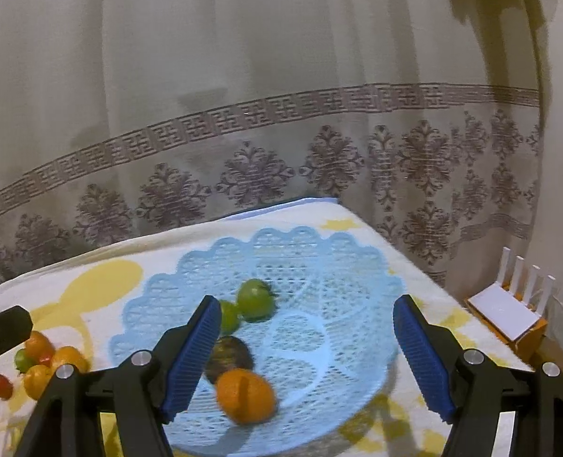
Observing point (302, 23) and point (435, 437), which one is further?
point (302, 23)

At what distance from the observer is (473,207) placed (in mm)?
673

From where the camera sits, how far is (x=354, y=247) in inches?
9.10

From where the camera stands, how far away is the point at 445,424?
0.124m

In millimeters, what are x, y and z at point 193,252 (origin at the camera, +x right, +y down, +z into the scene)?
(-86, 23, 272)

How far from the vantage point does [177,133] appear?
45.7 cm

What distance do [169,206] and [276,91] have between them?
0.916 feet

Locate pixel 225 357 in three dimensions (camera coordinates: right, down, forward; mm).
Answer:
(-41, 89, 185)

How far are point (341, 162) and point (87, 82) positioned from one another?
50.7cm

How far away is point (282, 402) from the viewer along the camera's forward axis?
169 mm

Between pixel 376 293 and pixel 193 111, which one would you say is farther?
pixel 193 111

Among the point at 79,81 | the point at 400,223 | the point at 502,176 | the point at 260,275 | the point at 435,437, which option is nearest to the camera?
the point at 435,437

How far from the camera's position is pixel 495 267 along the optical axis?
2.585ft

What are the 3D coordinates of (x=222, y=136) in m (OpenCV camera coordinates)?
(-0.104, -0.159, 0.481)

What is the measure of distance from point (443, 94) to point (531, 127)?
15.03 inches

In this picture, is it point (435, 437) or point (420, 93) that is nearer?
point (435, 437)

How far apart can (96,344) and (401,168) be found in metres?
0.546

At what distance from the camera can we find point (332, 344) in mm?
205

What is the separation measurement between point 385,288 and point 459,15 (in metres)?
0.713

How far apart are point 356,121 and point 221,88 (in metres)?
0.248

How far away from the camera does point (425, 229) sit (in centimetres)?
53.9

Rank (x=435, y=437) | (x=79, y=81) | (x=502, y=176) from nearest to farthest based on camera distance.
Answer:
(x=435, y=437) < (x=79, y=81) < (x=502, y=176)

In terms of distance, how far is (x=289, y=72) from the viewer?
45.1cm
